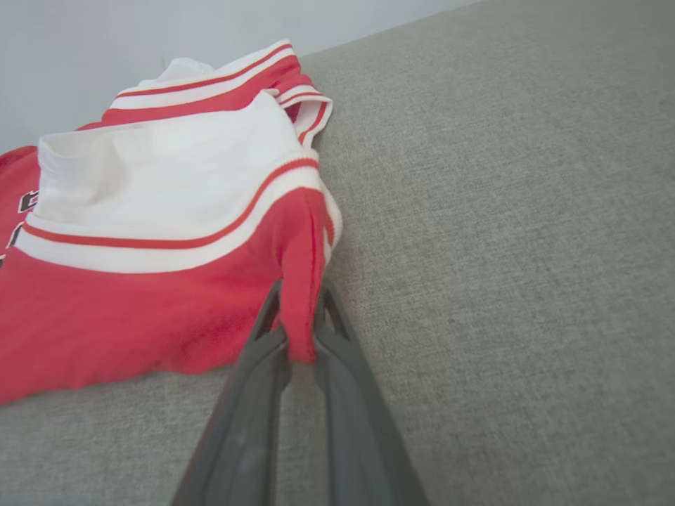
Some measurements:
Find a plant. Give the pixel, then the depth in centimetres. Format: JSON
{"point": null, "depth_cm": null}

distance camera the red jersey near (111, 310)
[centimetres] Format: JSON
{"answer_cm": 12.9}

